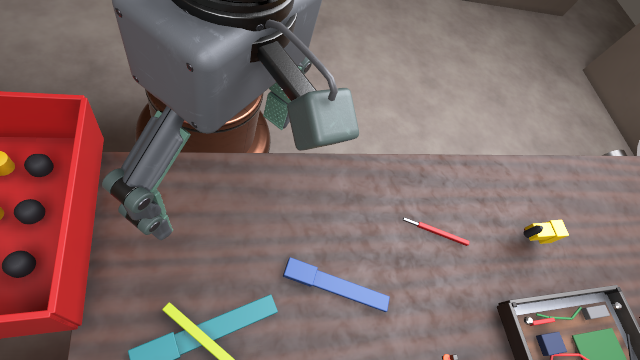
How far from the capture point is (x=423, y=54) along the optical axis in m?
2.363

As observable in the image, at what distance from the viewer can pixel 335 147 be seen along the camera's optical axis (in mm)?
1836

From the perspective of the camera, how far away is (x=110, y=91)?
5.410ft

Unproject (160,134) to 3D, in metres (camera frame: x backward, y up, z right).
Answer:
(-0.211, 0.026, -0.090)

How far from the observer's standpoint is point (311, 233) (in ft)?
2.573

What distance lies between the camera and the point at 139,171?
0.216 m

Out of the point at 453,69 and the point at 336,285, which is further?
the point at 453,69

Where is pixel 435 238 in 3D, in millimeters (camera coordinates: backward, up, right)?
(-861, -135, 266)

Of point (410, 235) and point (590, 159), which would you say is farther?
point (590, 159)

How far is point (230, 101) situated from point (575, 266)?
104.0 centimetres

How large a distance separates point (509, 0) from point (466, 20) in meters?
0.495

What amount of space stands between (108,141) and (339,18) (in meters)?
1.510

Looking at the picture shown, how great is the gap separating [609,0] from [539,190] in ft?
11.990

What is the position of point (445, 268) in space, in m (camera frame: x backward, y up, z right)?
(-0.831, -0.197, 0.279)

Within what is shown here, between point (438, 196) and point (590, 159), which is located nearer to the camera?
point (438, 196)

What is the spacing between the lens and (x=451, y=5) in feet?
8.914

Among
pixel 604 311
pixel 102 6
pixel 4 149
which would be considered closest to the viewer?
pixel 4 149

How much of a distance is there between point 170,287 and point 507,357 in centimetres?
68.6

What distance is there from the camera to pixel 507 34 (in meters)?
2.736

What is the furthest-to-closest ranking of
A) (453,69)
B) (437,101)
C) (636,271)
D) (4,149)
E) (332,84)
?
(453,69), (437,101), (636,271), (4,149), (332,84)

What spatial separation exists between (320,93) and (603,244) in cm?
114.2

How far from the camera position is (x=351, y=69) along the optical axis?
83.62 inches

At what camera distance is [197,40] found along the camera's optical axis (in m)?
0.157
